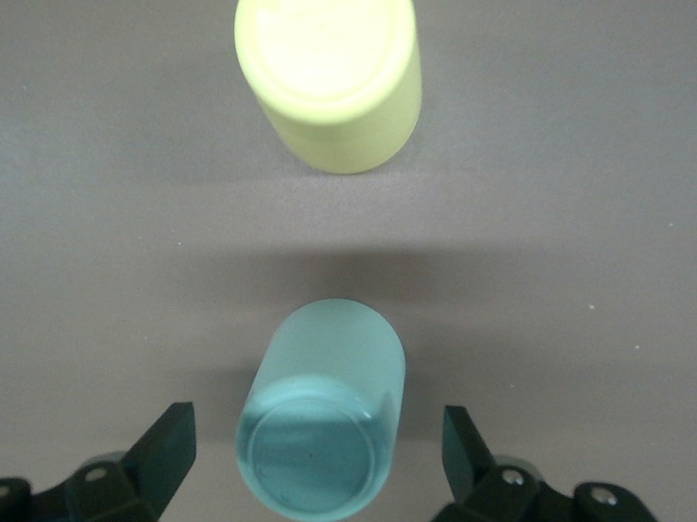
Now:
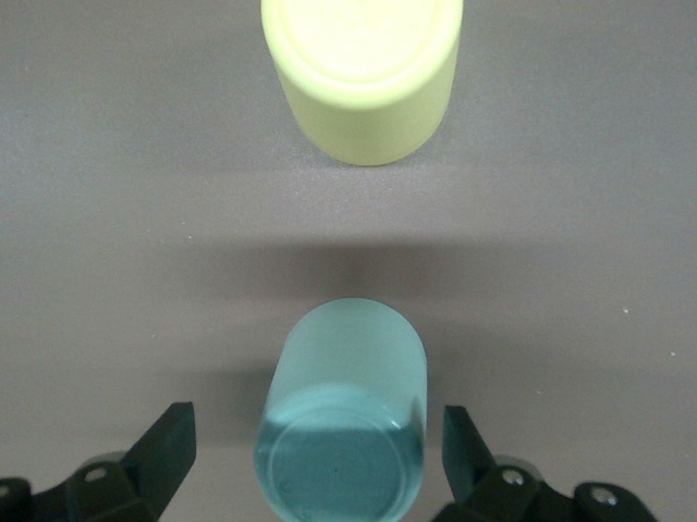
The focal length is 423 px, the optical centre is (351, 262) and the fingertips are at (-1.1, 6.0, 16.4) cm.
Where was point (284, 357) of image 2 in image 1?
[268, 354]
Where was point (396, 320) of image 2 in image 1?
[375, 319]
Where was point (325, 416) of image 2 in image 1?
[300, 406]
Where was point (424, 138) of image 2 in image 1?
[396, 148]
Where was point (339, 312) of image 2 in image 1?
[320, 312]
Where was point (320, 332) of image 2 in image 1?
[301, 330]
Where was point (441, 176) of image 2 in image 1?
[414, 183]
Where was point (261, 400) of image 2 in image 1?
[245, 395]
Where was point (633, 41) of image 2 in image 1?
[589, 55]
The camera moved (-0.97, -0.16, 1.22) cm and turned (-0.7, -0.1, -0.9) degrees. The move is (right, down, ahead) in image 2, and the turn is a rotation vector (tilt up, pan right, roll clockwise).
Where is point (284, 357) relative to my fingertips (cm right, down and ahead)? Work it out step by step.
Same point in image 1: (268, 354)
Lens distortion: small, but the parallax is too slight for a reliable depth
Estimated depth ≈ 17.8 cm
Right of the camera = (x − centre x) × depth ÷ focal length = (284 − 351) × 17.8 ÷ 423 = -2.8 cm
Down from the camera = (y − centre y) × depth ÷ focal length = (357 − 262) × 17.8 ÷ 423 = 4.0 cm
Offset = (right, down, depth) − fingertips = (-2.8, 4.0, 17.8) − (-1.1, 6.0, 16.4) = (-1.7, -2.0, 1.4) cm
Between the fingers? no
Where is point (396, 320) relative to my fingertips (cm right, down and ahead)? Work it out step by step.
Same point in image 1: (375, 319)
Lens distortion: small
With the camera's turn undone = (375, 319) rotated by (0.7, 0.1, 0.9) degrees = (375, 314)
Shift in x = 375 − 396 = -21 px
Pixels from centre = 375 − 351 = 24 px
Depth = (focal length × move right − pixels from centre × move ahead) ÷ shift = (423 × (-0.97) − 24 × 1.22) ÷ (-21) = (-410.31 − 29.28) ÷ (-21) = -439.59 ÷ (-21) = 20.9 cm
Right of the camera = (x − centre x) × depth ÷ focal length = (396 − 351) × 20.9 ÷ 423 = 2.2 cm
Down from the camera = (y − centre y) × depth ÷ focal length = (320 − 262) × 20.9 ÷ 423 = 2.9 cm
Offset = (right, down, depth) − fingertips = (2.2, 2.9, 20.9) − (-1.1, 6.0, 16.4) = (3.3, -3.1, 4.5) cm
Between the fingers? no
